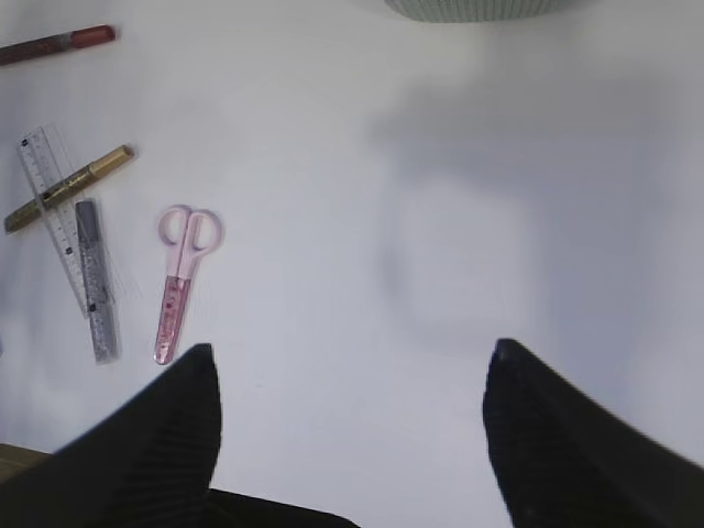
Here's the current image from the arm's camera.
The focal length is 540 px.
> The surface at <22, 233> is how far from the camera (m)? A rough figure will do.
0.46 m
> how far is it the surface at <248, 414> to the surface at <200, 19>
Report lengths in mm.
308 mm
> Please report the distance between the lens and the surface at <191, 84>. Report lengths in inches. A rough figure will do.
17 in
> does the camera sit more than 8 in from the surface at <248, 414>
yes
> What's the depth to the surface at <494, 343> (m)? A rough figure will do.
0.36 m
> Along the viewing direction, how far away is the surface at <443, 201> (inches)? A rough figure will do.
15 in
